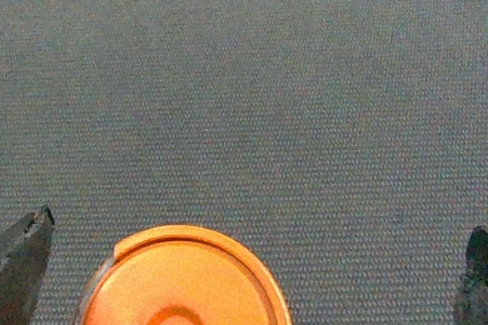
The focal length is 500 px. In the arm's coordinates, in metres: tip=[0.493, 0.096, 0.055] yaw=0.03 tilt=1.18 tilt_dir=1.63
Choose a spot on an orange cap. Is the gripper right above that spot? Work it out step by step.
Orange cap: at (183, 323)
Going straight down, the gripper lands at: (240, 240)
Error right in the picture ≈ -0.011 m
Error up in the picture ≈ -0.016 m
Picture right, in the arm's axes = (cos(yaw), sin(yaw)) = (cos(0.03), sin(0.03)) = (1.000, 0.030)
Picture up, in the arm's axes = (-sin(yaw), cos(yaw)) = (-0.030, 1.000)
Move = error right * picture right + error up * picture up = -0.011 * (1.000, 0.030) + (-0.016) * (-0.030, 1.000) = (-0.011, -0.016) m
New position = tip + move = (0.493, 0.096) + (-0.011, -0.016) = (0.482, 0.080) m
Distance to move = sqrt((-0.011)^2 + (-0.016)^2) = 0.019 m
Lined up (within 0.02 m)? 0.019 < 0.02, so yes
